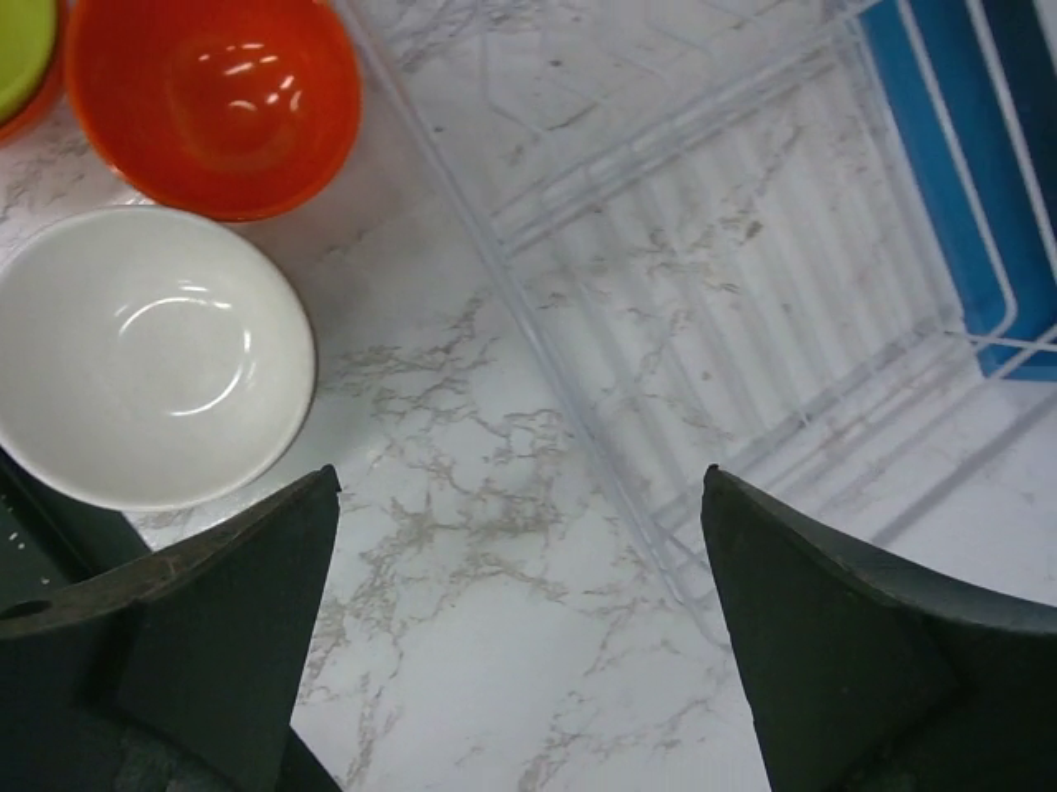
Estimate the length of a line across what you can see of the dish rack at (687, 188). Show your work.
Real size ≈ 29.3 cm
Opposite edges: (520, 325), (1002, 57)
Size in pixels = √((1002 − 520)² + (325 − 57)²) = 551 px
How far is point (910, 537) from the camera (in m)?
0.457
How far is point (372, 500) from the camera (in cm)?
35.0
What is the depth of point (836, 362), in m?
0.426
